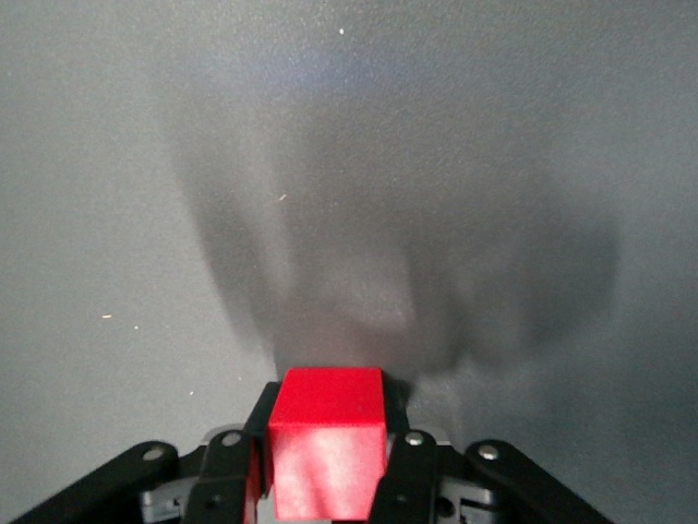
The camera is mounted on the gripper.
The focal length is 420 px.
Along the viewing direction, how far away is the point at (209, 508)?
about 84 millimeters

What distance separates the point at (646, 69) from the camera?
about 115 millimeters

What's the range from the camera to the point at (183, 338)?
about 161 millimeters

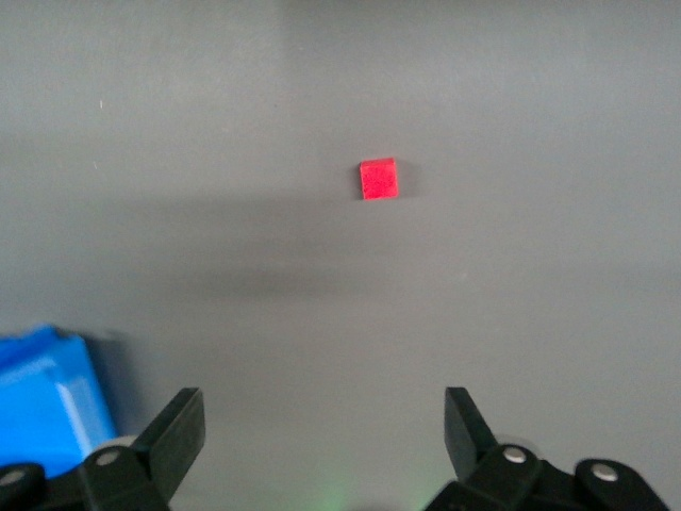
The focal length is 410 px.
Along the viewing direction, how far away is the point at (547, 109)?
about 417 millimeters

What distance separates the point at (283, 374) from the camera?
about 567 millimeters

What's the range from the camera to the point at (46, 88)?
about 452 millimeters

